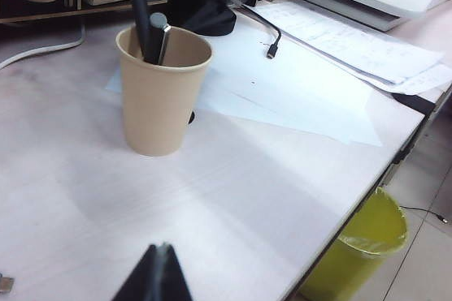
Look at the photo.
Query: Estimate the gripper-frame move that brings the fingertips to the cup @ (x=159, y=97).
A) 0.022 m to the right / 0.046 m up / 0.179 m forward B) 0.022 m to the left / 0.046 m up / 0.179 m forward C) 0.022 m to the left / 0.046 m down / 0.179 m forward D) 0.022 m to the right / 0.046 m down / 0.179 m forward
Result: C
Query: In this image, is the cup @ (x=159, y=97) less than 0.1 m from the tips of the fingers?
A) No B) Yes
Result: A
